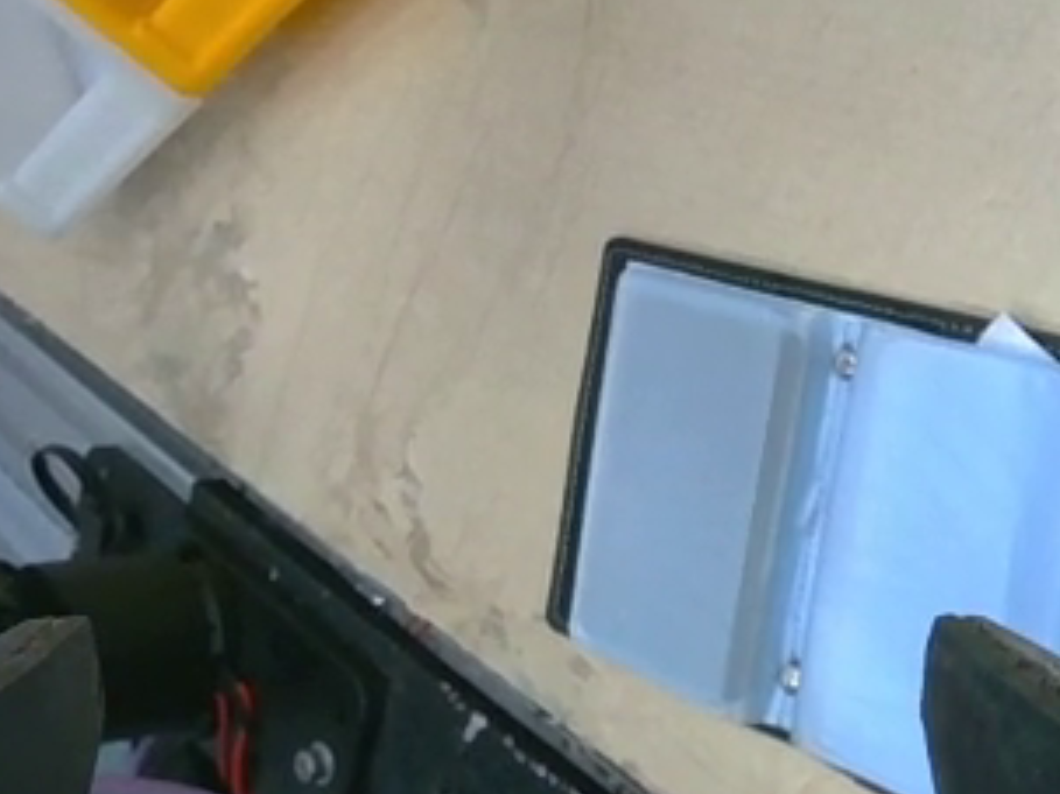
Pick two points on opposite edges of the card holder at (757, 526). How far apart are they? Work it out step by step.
Real size ≈ 9.9 cm
Opposite edges: (862, 775), (962, 317)
Apparent size = √((962 − 862)² + (775 − 317)²) = 469 px
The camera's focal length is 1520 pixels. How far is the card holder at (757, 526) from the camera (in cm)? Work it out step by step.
Depth = focal length × real size / apparent size = 1520 × 9.9 / 469 = 32.1 cm
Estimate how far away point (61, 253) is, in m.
0.637
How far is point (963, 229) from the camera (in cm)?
30.8
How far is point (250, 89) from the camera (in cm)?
51.7
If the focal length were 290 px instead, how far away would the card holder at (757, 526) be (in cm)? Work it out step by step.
Depth = focal length × real size / apparent size = 290 × 9.9 / 469 = 6.1 cm
